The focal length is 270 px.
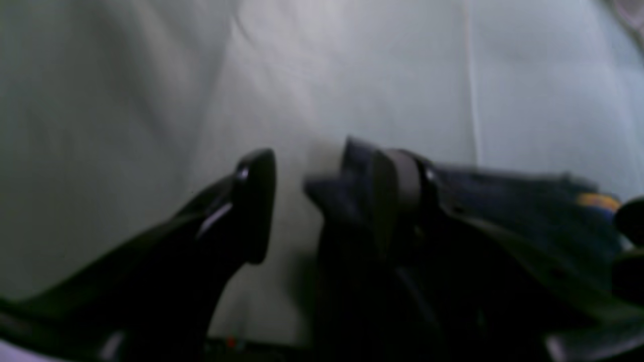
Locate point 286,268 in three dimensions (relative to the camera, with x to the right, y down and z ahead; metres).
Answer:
(-0.027, 0.056, 0.180)

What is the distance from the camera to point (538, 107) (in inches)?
11.65

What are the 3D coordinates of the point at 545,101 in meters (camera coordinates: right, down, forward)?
(0.244, -0.092, 0.303)

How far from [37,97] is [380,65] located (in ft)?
0.869

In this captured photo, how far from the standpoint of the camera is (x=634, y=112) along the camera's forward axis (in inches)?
13.34

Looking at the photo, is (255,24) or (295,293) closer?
(295,293)

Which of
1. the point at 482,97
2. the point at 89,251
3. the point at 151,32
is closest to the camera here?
the point at 89,251

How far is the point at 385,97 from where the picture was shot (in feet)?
0.819

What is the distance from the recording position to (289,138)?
0.698 feet

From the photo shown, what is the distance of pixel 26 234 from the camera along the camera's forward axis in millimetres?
153

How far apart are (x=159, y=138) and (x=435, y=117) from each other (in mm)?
229

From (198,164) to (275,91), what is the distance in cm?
8.5

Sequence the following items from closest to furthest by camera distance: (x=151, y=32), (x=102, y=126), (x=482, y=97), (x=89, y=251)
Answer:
(x=89, y=251) → (x=102, y=126) → (x=151, y=32) → (x=482, y=97)

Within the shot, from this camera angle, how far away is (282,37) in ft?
0.805

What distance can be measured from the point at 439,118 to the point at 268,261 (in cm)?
19.8

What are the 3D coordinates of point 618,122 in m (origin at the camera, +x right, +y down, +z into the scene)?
(0.351, -0.074, 0.322)

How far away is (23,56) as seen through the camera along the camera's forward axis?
187 mm

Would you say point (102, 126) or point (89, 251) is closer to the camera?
point (89, 251)

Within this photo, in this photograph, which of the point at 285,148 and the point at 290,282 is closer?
the point at 290,282

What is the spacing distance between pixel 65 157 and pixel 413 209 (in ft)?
0.700

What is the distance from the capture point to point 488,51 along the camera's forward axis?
0.309m

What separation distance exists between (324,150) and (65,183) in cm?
16.9

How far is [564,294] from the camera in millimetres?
50
